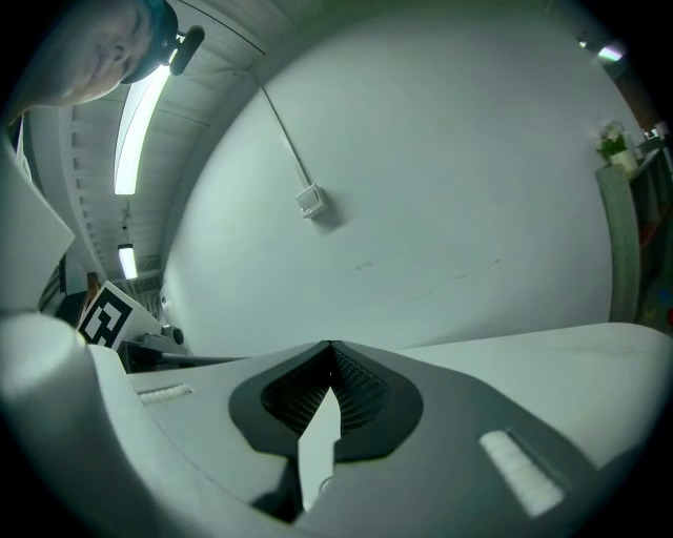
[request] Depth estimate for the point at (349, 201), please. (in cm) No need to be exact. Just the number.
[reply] 46
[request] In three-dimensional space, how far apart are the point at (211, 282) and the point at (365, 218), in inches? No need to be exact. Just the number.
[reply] 44
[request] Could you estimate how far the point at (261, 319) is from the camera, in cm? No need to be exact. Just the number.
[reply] 75
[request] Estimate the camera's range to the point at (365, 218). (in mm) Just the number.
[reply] 450
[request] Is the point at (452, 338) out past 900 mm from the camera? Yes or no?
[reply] no
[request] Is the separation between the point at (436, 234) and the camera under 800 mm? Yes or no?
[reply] yes
